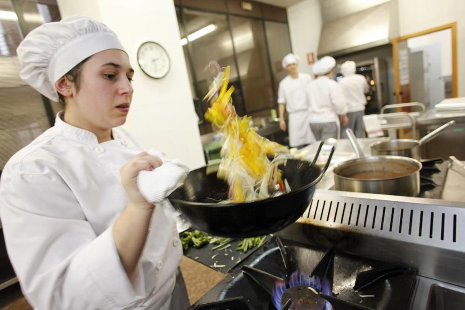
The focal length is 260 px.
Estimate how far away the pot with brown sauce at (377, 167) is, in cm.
105.8
